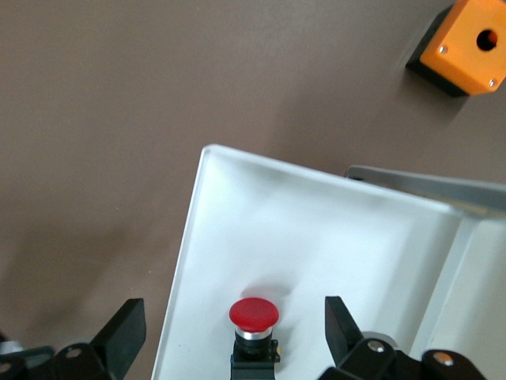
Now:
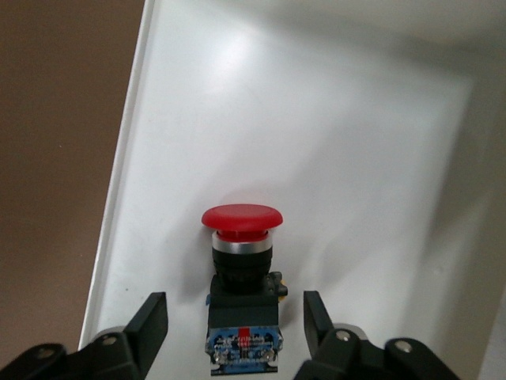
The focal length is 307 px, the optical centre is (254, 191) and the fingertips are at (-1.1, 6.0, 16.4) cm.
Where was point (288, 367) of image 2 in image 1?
out of view
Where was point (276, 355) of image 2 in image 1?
out of view
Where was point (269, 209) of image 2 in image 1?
[271, 308]
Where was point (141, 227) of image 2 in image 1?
[189, 308]
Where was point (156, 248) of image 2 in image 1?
[199, 321]
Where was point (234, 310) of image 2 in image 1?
[247, 371]
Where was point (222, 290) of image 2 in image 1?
[240, 356]
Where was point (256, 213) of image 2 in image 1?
[263, 314]
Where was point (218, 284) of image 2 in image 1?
[238, 353]
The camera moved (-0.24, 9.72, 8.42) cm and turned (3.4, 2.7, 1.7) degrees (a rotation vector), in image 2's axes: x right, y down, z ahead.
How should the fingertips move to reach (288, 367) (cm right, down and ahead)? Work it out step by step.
Same point in image 1: out of view, so can't triangulate
Estimated depth ≈ 18.1 cm
Right of the camera = (x − centre x) × depth / focal length = (288 − 254) × 18.1 / 307 = 2.0 cm
Down from the camera = (y − centre y) × depth / focal length = (367 − 191) × 18.1 / 307 = 10.4 cm
From the fingertips = (right, down, depth) − fingertips = (2.0, 10.4, 18.1) − (-1.1, 6.0, 16.4) = (3.1, 4.4, 1.7) cm
Is that point where the fingertips would close? no
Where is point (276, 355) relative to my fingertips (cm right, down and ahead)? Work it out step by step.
Same point in image 1: out of view, so can't triangulate
Estimated depth ≈ 14.4 cm
Right of the camera = (x − centre x) × depth / focal length = (276 − 254) × 14.4 / 307 = 1.0 cm
Down from the camera = (y − centre y) × depth / focal length = (355 − 191) × 14.4 / 307 = 7.7 cm
From the fingertips = (right, down, depth) − fingertips = (1.0, 7.7, 14.4) − (-1.1, 6.0, 16.4) = (2.1, 1.7, -2.0) cm
Is that point where the fingertips would close? maybe
